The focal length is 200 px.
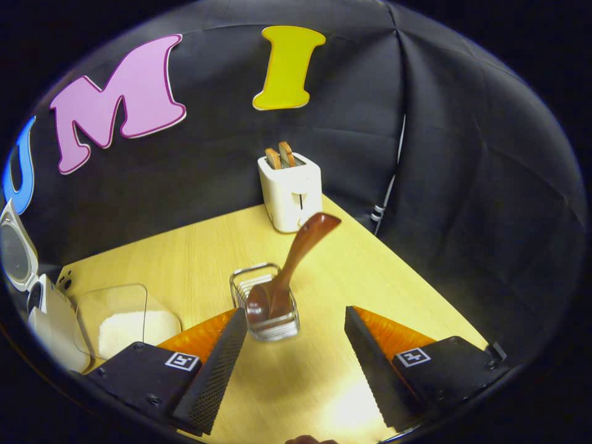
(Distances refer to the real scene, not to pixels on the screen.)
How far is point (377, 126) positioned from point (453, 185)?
0.946 feet

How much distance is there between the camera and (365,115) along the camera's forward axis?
18.28 inches

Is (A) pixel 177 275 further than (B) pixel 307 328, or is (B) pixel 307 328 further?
(A) pixel 177 275

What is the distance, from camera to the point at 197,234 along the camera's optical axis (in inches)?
19.96

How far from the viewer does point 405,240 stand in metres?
0.594

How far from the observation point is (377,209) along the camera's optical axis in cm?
68.0

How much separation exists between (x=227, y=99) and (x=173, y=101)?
0.398ft

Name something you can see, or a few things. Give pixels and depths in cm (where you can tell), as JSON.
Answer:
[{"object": "wooden spoon", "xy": [286, 271], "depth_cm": 19.7}, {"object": "chopstick holder", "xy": [285, 333]}]

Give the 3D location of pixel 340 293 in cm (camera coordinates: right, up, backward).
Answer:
(7.9, -14.1, -32.0)

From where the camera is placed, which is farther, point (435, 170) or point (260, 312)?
point (435, 170)

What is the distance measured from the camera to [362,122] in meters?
0.479

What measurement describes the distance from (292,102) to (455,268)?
0.705 m

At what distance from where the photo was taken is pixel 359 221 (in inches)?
28.50

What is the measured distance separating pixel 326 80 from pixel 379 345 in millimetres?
579

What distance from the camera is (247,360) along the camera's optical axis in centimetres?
22.1

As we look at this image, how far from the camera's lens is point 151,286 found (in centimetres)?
35.1

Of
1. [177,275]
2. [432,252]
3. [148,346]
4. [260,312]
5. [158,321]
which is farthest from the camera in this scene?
[432,252]

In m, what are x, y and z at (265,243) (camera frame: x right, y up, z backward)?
(-0.072, -0.058, -0.455)
